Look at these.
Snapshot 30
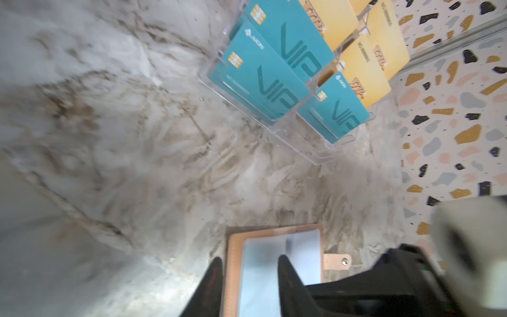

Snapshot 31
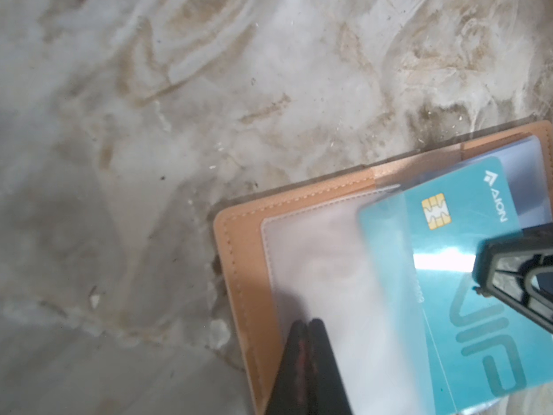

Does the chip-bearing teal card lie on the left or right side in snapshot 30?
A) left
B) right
B)
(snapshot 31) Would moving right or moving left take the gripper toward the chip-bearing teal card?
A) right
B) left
A)
